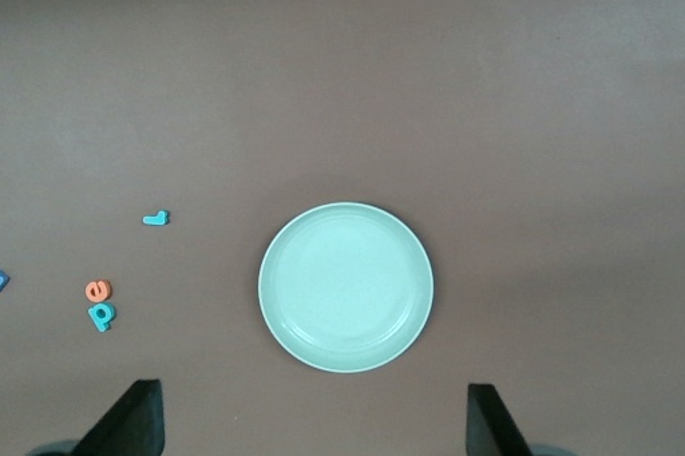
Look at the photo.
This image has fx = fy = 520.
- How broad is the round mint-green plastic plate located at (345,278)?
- About 198mm across.
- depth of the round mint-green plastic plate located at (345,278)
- Looks like 607mm.
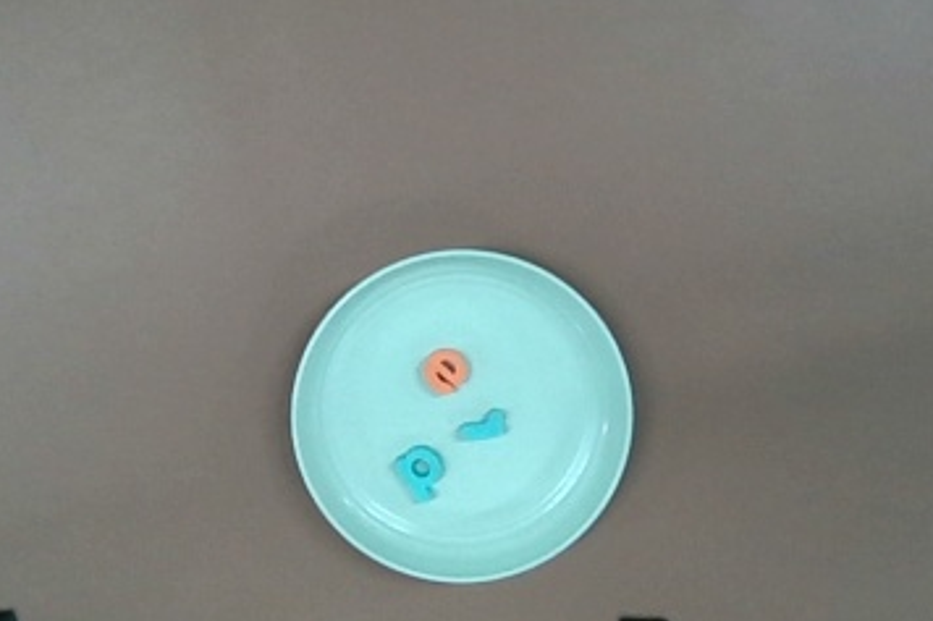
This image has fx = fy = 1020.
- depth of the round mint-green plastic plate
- Looks like 614mm.
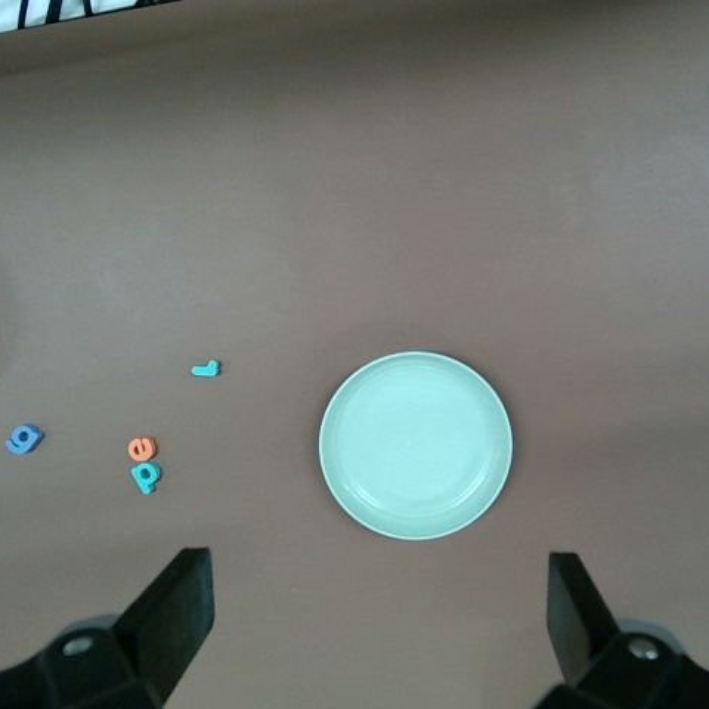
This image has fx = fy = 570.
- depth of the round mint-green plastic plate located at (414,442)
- Looks like 608mm.
